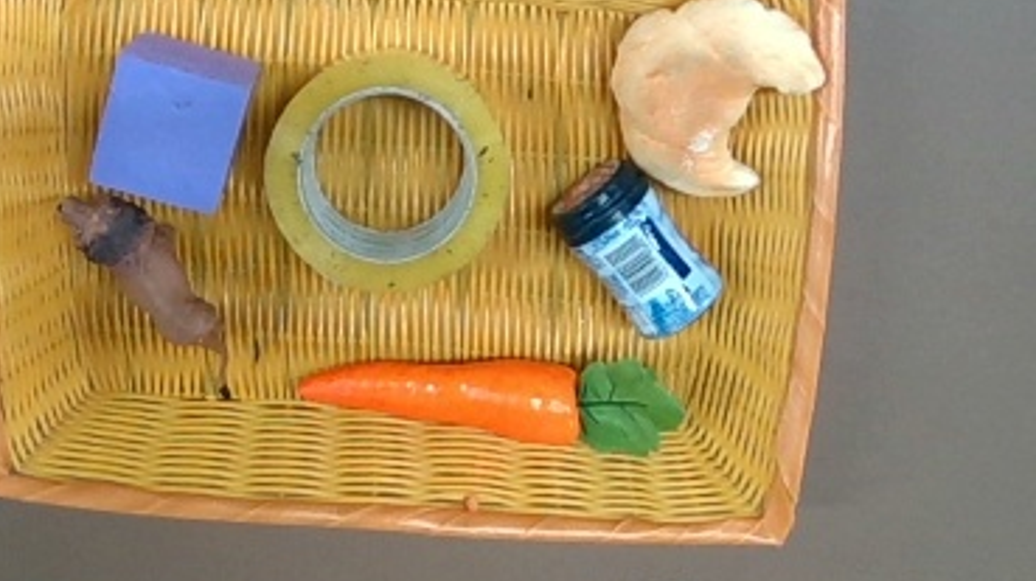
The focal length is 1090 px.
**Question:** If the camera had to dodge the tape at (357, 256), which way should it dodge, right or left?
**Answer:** Right

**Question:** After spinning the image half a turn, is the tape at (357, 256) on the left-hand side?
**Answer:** No

